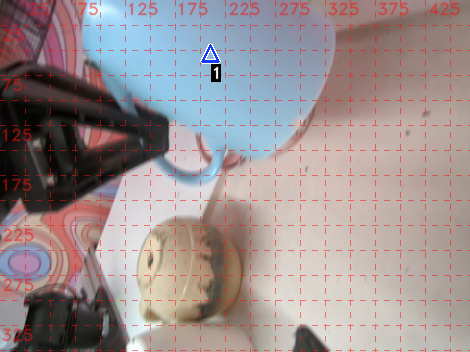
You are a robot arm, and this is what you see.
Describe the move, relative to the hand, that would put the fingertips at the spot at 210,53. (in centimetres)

0.4 centimeters to the right; 8.7 centimeters up; 6.3 centimeters forward.

